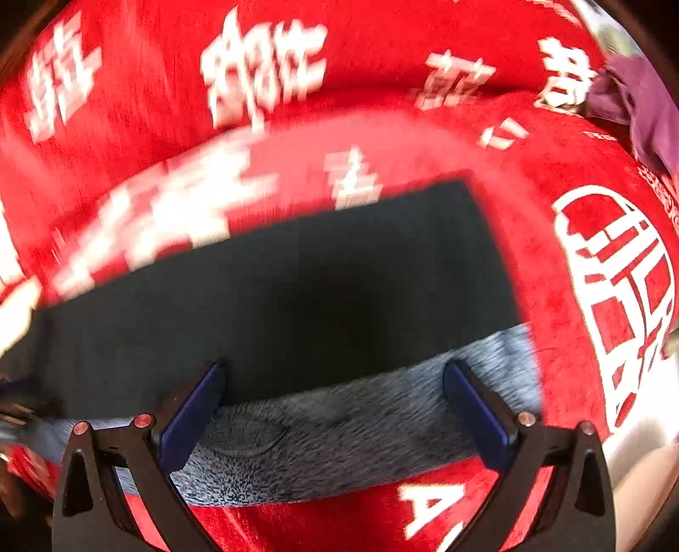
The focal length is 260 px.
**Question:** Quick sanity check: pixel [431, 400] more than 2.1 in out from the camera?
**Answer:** Yes

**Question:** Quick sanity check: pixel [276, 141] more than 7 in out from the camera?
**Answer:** Yes

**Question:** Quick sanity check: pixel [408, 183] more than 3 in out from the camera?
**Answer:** Yes

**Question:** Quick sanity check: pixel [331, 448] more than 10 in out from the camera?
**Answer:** No

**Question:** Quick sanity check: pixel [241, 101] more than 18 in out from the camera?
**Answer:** No

